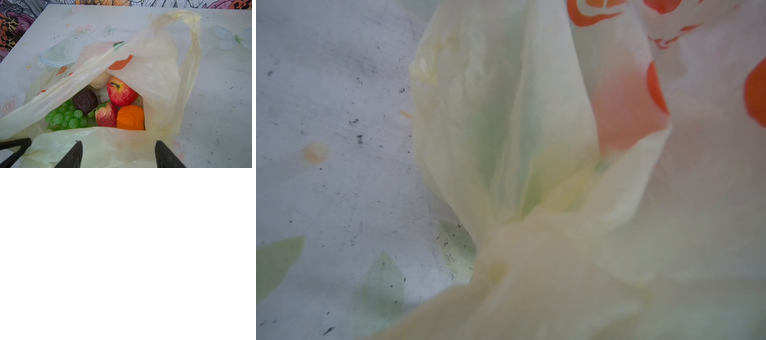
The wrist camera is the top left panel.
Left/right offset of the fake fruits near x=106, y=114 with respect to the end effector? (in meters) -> 0.024 left
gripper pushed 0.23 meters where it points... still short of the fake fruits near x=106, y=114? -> no
